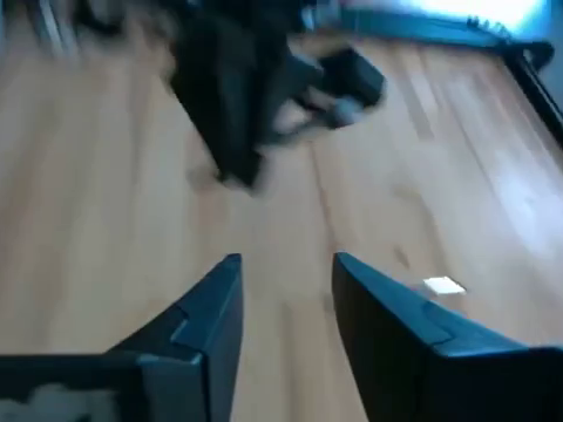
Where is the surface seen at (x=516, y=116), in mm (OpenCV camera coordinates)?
(327, -132, 549)

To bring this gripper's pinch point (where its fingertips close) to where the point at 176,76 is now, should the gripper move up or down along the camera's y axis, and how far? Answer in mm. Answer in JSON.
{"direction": "up", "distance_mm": 91}

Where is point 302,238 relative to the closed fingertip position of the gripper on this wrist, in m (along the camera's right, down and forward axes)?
(0.015, 0.009, 0.261)

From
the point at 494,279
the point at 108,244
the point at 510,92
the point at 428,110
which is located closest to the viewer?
the point at 108,244

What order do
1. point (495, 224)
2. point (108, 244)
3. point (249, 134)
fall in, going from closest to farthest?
point (249, 134) < point (108, 244) < point (495, 224)

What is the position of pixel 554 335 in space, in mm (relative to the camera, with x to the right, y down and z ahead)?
(254, 117, 371)

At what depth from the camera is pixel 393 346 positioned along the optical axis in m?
0.072

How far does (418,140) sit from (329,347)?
0.948ft

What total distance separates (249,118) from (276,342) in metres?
0.192

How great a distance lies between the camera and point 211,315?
0.225 ft

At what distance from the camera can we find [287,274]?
13.69 inches

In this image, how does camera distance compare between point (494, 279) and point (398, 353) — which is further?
point (494, 279)

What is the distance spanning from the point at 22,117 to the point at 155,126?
135 mm

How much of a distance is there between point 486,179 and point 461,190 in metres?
0.042

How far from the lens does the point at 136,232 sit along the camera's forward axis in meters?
0.338

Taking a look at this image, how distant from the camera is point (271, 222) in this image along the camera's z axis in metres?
0.374

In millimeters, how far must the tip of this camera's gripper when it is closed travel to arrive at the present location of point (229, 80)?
119

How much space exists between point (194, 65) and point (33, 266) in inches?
8.95

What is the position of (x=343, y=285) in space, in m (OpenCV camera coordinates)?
(0.015, 0.018, 0.095)

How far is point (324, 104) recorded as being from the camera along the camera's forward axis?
0.255 metres

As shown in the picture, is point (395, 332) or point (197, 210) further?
point (197, 210)

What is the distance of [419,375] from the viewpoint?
0.064m

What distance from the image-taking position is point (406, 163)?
45.5 centimetres

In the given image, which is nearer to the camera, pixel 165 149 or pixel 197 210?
pixel 197 210

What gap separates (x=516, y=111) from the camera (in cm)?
55.6

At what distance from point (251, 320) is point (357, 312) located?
0.244 m

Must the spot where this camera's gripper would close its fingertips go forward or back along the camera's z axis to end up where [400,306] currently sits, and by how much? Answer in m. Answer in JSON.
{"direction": "back", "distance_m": 0.035}
